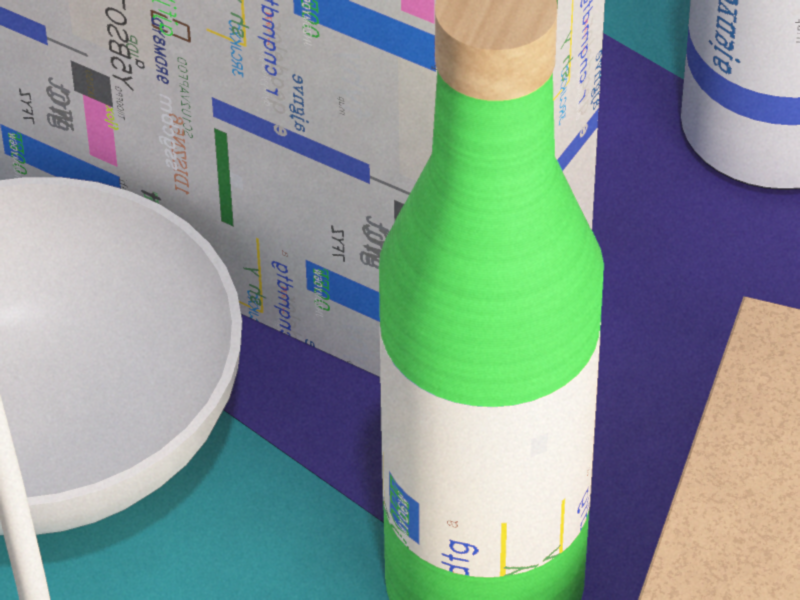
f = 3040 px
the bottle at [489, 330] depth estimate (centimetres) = 78.7
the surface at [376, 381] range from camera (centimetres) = 96.5
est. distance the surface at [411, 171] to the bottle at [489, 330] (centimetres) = 11.1
